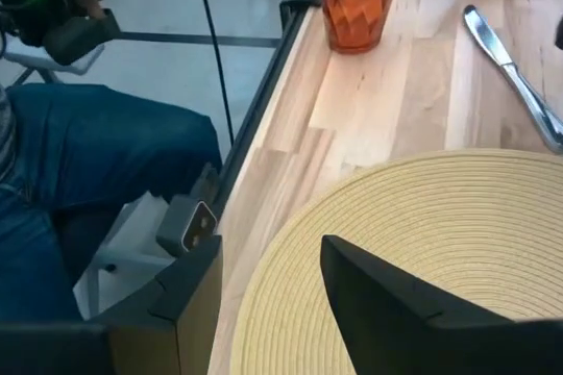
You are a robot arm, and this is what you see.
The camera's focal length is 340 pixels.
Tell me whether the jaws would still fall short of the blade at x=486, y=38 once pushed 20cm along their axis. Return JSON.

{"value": true}

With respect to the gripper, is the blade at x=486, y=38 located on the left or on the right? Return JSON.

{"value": "right"}

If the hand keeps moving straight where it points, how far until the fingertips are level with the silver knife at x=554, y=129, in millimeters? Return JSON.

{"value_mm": 202}

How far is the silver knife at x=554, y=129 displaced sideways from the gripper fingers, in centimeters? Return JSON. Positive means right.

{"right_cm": 26.8}

